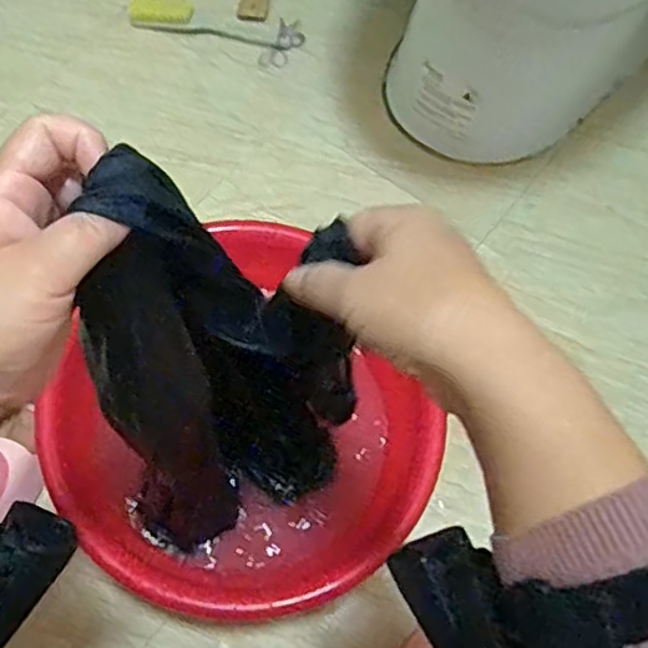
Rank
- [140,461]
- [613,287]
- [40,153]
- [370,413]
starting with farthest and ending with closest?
1. [613,287]
2. [370,413]
3. [140,461]
4. [40,153]

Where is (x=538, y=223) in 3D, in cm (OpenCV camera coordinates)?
(25.5, -12.1, 90.3)

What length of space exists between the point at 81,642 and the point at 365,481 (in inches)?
12.78

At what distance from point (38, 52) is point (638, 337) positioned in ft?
2.707

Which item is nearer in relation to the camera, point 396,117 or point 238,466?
point 238,466

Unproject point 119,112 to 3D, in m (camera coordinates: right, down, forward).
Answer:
(-0.267, -0.273, 0.893)

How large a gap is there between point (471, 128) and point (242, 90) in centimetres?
29.5

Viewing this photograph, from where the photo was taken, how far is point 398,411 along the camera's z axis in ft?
2.366

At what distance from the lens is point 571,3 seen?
0.672 m

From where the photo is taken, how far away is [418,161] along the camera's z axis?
2.908 feet

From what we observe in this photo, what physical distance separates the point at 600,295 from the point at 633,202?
14.4 cm

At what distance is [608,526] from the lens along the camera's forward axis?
0.810 ft

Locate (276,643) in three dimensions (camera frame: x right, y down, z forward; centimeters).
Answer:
(-4.9, 31.3, 68.5)

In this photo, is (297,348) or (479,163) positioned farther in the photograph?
(479,163)

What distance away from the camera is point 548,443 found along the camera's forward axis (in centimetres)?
26.1

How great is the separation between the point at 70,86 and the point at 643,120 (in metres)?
0.741

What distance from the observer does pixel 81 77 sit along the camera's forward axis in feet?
2.978

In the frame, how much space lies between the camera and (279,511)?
68.6 centimetres

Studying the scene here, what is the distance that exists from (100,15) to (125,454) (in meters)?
0.645

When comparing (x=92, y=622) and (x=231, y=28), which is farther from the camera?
(x=231, y=28)

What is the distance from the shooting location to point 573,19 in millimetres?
699

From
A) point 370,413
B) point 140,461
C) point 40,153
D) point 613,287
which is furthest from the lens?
point 613,287

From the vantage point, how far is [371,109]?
0.925 m
